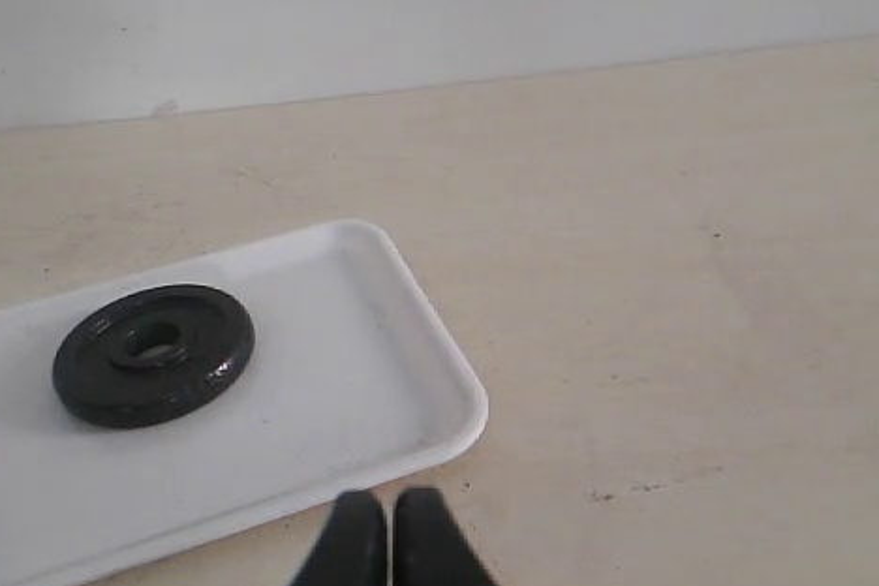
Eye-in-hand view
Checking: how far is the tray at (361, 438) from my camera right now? 38.3 cm
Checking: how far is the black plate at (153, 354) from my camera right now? 44.4 cm
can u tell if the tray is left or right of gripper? left
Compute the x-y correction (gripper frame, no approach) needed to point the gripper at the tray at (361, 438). left 1.0 cm; down 11.4 cm
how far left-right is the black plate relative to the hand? left 11.2 cm
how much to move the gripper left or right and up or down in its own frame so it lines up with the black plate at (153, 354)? left 11.2 cm; down 10.5 cm
